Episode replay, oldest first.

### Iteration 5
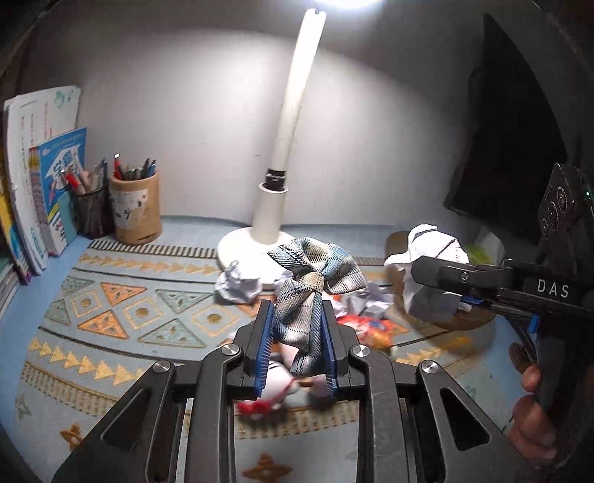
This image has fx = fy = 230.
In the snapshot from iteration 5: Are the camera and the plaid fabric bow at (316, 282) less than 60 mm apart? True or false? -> False
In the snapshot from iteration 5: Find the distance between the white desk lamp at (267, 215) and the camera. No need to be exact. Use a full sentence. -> In camera coordinates, the white desk lamp at (267, 215) has a depth of 379 mm.

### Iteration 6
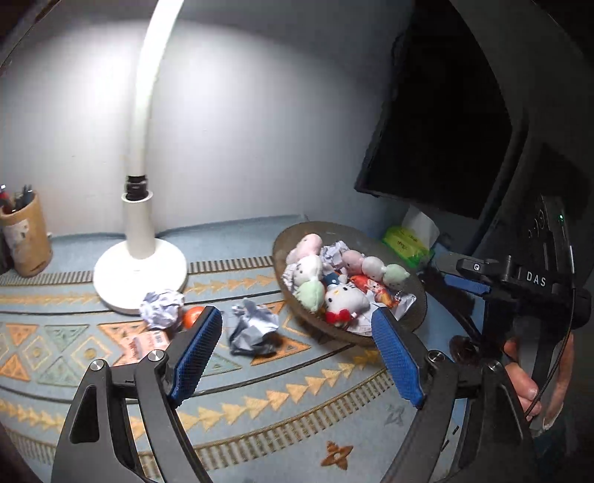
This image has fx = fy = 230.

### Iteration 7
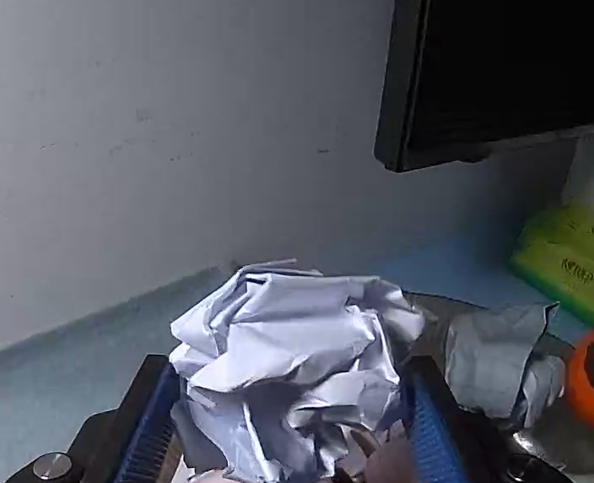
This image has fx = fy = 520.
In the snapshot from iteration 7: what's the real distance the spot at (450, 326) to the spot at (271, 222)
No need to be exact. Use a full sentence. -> Measured in 3D, the distance from the spot at (450, 326) to the spot at (271, 222) is 138 mm.
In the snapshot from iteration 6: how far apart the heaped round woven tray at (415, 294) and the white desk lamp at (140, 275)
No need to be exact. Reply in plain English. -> Straight-line distance, the heaped round woven tray at (415, 294) to the white desk lamp at (140, 275): 452 mm.
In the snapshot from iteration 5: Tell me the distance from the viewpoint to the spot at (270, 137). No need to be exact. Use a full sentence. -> In camera coordinates, the spot at (270, 137) has a depth of 379 mm.
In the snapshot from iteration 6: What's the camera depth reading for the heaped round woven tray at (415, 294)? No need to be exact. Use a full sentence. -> The heaped round woven tray at (415, 294) has a depth from the camera of 356 mm.
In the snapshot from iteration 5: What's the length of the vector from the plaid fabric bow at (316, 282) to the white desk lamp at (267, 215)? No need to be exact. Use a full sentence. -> The vector from the plaid fabric bow at (316, 282) to the white desk lamp at (267, 215) has a length of 274 mm.
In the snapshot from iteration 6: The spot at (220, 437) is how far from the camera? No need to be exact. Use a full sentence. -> From where the picture was taken, the spot at (220, 437) is about 164 mm away.
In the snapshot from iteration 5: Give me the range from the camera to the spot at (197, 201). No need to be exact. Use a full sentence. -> Relative to the camera, the spot at (197, 201) sits at a depth of 420 mm.
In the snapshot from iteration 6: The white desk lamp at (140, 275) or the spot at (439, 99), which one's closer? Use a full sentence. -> Comparing the spot at (439, 99) with the white desk lamp at (140, 275), the nearer to the camera is the white desk lamp at (140, 275).
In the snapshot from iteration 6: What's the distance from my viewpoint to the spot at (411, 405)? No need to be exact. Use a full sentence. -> The photo places the spot at (411, 405) at a depth of 236 mm.
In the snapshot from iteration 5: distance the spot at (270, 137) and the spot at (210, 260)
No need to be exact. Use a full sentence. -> The straight-line distance between the spot at (270, 137) and the spot at (210, 260) is 243 mm.
